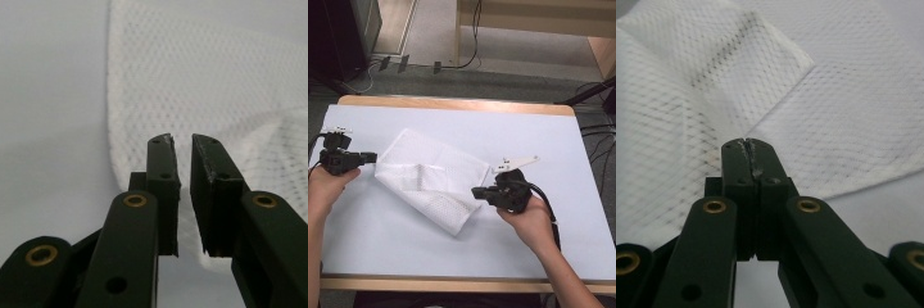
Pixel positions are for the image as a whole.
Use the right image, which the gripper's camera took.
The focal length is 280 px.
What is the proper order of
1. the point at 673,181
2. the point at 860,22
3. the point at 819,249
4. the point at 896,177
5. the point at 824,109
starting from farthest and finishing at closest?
the point at 860,22 > the point at 824,109 > the point at 896,177 > the point at 673,181 > the point at 819,249

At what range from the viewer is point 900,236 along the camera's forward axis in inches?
6.61

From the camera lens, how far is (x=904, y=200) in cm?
17.7

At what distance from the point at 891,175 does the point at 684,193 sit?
12.8cm

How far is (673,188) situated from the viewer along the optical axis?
12.8 centimetres

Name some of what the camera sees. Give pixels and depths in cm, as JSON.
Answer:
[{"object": "folded bag", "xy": [842, 109], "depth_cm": 21.3}]

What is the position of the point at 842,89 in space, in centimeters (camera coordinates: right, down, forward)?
(5.4, -4.9, 22.2)

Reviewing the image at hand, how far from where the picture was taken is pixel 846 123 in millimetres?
207

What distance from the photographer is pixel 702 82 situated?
0.231 metres

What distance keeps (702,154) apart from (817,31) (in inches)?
7.01

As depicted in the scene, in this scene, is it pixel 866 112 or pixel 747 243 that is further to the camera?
pixel 866 112

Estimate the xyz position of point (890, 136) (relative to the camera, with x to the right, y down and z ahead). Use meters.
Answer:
(0.078, -0.012, 0.198)

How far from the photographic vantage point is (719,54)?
23.7 cm

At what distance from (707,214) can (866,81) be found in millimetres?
191

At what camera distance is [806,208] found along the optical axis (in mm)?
75

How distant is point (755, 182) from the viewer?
0.267 ft

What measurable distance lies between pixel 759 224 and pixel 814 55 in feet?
0.643

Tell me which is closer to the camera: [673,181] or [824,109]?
[673,181]
